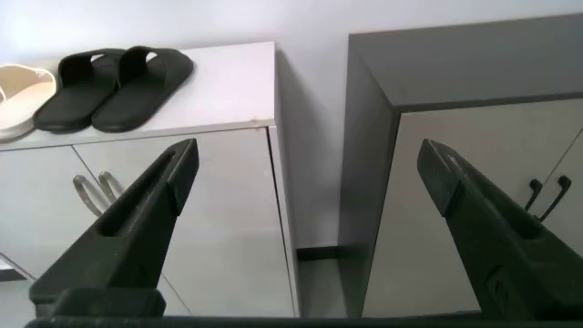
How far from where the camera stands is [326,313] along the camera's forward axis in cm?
81.2

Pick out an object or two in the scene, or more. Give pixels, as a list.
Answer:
- black slippers [115, 87]

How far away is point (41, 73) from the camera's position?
17.87 inches
